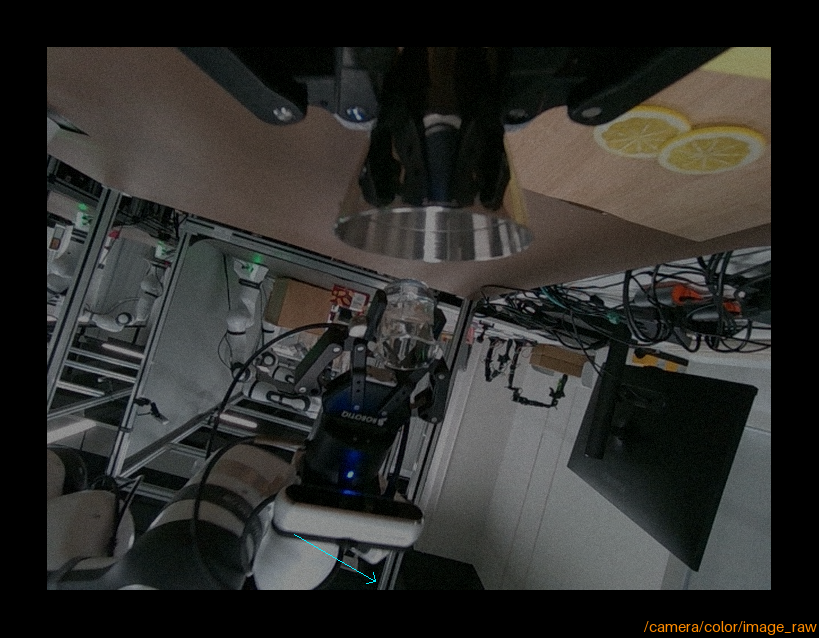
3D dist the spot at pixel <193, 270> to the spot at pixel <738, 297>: 2.24 m
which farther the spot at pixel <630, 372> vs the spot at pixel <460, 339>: the spot at pixel <460, 339>
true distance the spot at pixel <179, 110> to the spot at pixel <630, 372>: 1.04 m
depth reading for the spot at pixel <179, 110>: 0.54 m
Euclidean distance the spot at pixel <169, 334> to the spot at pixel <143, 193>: 1.11 m
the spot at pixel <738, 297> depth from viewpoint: 0.54 m
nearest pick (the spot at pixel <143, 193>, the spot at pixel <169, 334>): the spot at pixel <143, 193>
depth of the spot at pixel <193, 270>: 2.20 m
